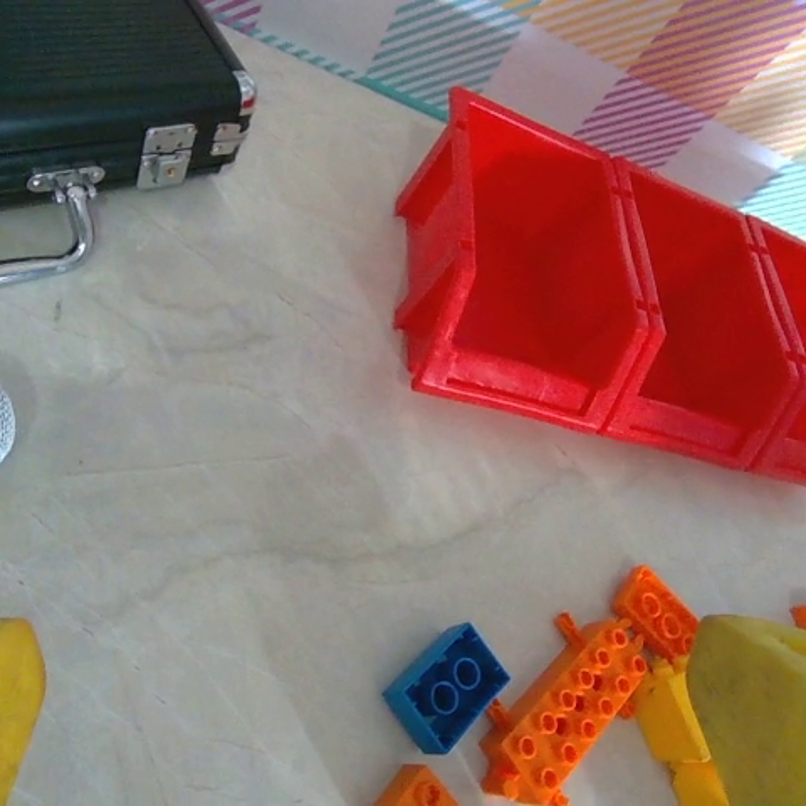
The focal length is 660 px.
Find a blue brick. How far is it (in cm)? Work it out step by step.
Pixel: (447, 687)
Endpoints: (407, 729), (489, 650)
Size in pixels = √((489 − 407)² + (729 − 650)²) = 114 px
Physical size ≈ 5.1 cm
Distance from the camera = focal length × physical size ÷ size in pixels = 660 × 5.1 ÷ 114 = 29.5 cm
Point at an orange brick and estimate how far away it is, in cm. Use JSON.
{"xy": [660, 617], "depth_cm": 36.2}
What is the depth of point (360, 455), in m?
0.344
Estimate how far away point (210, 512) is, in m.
0.299
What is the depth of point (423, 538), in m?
0.338
